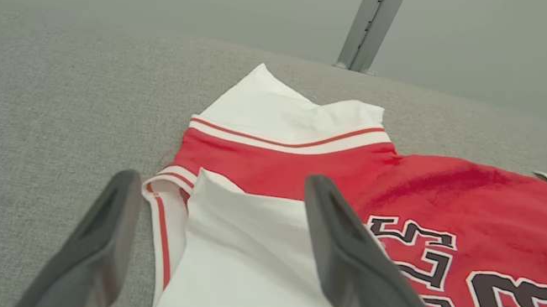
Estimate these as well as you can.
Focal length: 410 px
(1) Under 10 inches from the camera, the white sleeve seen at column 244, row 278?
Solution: Yes
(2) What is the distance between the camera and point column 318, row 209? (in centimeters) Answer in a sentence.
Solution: Point column 318, row 209 lies at roughly 9.7 centimeters from the camera.
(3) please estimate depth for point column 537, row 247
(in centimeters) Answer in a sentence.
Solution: In this image, the depth of point column 537, row 247 is roughly 31.8 centimeters.
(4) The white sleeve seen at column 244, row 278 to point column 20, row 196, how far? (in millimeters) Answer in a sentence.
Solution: Taking depth into account, the white sleeve seen at column 244, row 278 and point column 20, row 196 are 141 millimeters apart.
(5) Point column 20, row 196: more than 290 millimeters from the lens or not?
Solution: No
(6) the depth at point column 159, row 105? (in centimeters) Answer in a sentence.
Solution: Along the camera's viewing axis, point column 159, row 105 is 33.5 centimeters out.
